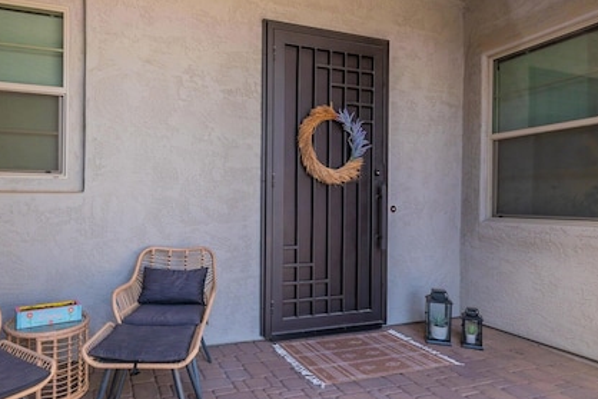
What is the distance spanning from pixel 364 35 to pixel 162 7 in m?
1.90

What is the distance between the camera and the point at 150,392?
95.9 inches

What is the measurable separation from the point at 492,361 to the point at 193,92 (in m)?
3.18

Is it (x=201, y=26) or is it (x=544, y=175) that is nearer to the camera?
(x=201, y=26)

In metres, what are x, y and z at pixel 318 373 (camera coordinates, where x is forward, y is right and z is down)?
(2.88, 0.12, 1.25)

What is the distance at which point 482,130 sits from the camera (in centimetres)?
431

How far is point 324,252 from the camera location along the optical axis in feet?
12.2

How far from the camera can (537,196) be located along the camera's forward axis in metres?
3.95

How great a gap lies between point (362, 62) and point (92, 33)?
7.90 ft

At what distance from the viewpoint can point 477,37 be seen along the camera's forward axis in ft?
14.3

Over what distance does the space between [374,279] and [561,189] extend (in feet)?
5.74

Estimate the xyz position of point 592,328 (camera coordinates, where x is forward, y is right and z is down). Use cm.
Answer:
(344, 223, 100)

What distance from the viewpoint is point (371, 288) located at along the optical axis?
3.95 m

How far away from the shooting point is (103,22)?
2801 millimetres

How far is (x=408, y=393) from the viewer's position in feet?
8.85

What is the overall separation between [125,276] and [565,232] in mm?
3579

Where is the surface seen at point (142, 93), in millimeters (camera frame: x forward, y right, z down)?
(2942, -1233, -829)

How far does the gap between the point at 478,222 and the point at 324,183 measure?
1711mm

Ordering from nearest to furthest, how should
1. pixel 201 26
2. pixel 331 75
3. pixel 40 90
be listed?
pixel 40 90 → pixel 201 26 → pixel 331 75

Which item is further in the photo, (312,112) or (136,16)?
(312,112)

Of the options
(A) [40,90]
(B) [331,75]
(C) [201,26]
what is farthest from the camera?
(B) [331,75]

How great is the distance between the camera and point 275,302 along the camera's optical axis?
11.4 feet

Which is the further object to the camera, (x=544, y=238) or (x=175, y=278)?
(x=544, y=238)
